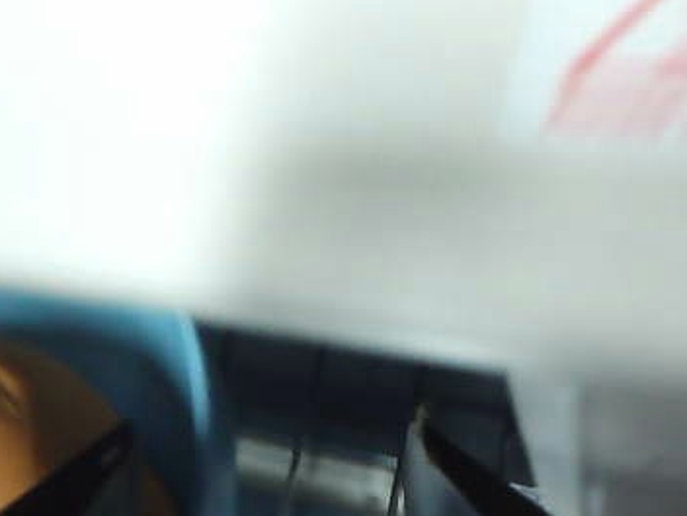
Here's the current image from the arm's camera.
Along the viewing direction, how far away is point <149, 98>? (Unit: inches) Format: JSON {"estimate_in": 2.7}
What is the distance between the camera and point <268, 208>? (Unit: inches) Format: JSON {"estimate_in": 2.5}
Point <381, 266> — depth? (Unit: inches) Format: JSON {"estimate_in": 2.3}
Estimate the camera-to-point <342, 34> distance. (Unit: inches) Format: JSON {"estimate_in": 2.6}
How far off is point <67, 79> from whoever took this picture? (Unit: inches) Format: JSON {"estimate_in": 2.8}
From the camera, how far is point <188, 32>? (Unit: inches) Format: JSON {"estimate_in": 2.8}
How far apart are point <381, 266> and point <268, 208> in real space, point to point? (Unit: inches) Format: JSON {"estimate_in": 0.4}
